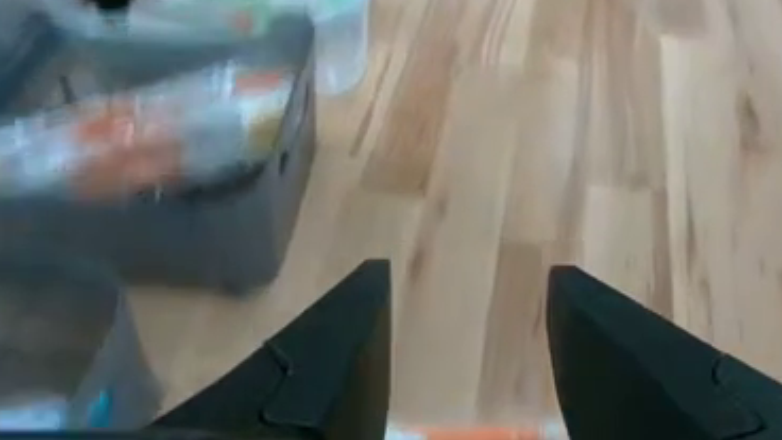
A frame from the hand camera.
how far ahead along the gripper direction is the orange toothbrush at pixel (x=470, y=438)
(in mm) Answer: ~142 mm
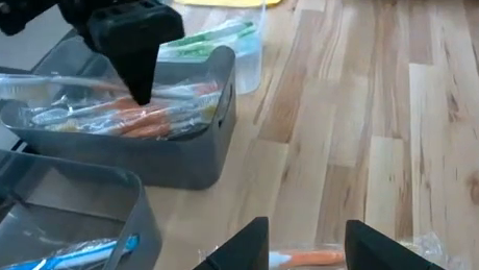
how far ahead along the gripper direction is the blue brush at pixel (x=42, y=267)
(in mm) Answer: ~142 mm
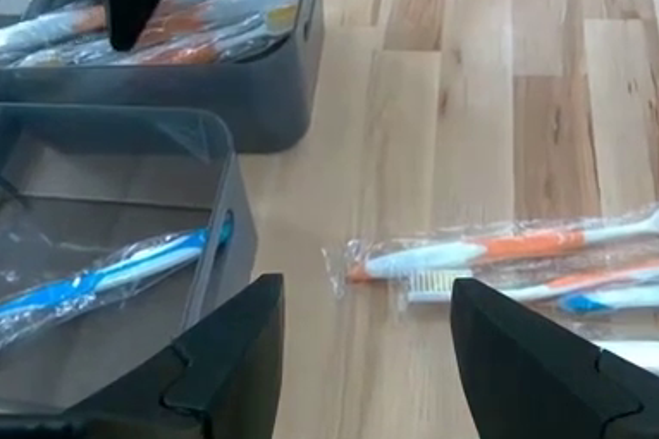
how far ahead along the gripper direction is the blue toothbrush at pixel (x=50, y=298)
(in mm) Answer: ~156 mm
